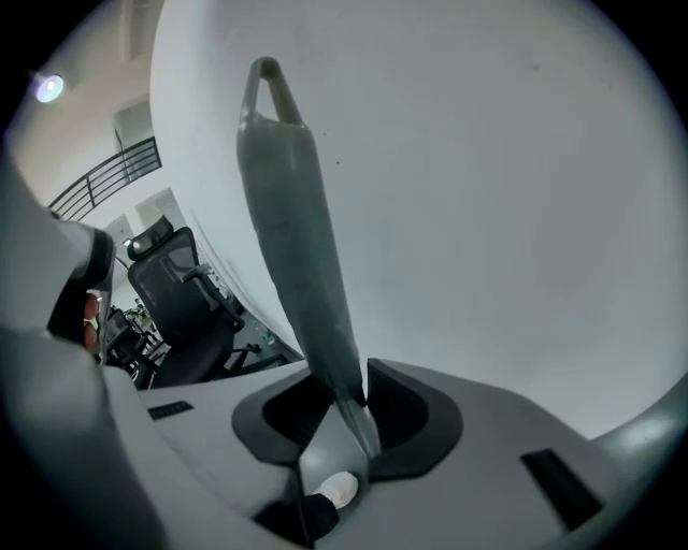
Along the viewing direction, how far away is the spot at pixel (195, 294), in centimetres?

76.6

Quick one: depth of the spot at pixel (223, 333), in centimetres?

63.5

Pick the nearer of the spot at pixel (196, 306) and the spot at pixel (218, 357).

spot at pixel (218, 357)

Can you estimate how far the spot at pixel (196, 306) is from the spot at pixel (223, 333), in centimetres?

35.7

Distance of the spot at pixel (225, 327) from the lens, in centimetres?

68.5

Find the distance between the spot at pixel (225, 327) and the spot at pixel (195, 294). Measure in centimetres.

34.5

